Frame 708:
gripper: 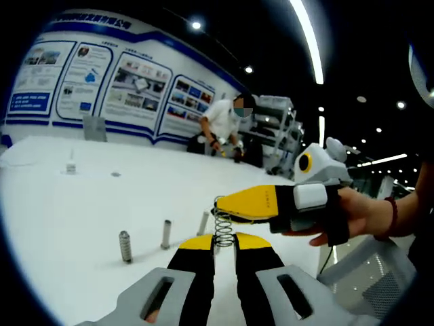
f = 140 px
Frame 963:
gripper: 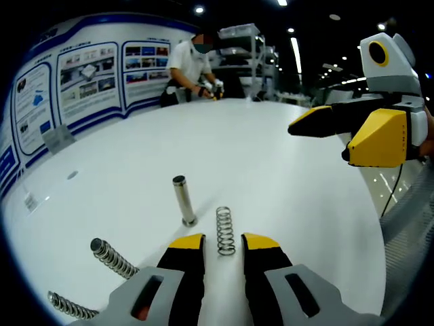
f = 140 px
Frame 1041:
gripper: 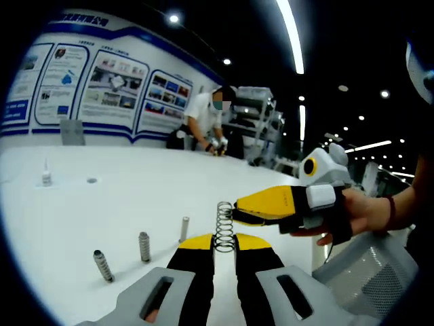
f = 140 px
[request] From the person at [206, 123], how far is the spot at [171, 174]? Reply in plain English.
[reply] That's roughly 105.9cm.
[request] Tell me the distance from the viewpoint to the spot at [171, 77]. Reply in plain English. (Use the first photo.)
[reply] Somewhere near 192.2cm.
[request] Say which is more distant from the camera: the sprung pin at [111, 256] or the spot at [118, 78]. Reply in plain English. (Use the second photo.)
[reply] The spot at [118, 78] is deeper.
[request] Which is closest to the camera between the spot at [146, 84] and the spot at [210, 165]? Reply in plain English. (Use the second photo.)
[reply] It's the spot at [210, 165].
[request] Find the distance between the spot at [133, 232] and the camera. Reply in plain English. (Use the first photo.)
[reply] Around 21.0cm.
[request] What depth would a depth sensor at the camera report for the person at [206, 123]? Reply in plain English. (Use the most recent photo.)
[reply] 153.9cm or so.
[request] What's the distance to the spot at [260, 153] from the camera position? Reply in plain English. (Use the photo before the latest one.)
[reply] I'd say 28.8cm.
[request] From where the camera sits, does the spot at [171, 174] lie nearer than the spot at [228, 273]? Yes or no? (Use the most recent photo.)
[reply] No.
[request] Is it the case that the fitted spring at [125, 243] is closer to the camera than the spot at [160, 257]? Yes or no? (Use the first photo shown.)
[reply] Yes.
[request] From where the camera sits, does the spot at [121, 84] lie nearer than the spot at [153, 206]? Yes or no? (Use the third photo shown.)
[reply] No.
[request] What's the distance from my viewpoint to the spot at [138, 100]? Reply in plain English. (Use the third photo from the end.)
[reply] 170.9cm or so.
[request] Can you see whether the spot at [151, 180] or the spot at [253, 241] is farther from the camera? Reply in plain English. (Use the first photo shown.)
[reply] The more distant is the spot at [151, 180].
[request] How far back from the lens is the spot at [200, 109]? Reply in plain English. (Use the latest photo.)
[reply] Around 142.5cm.
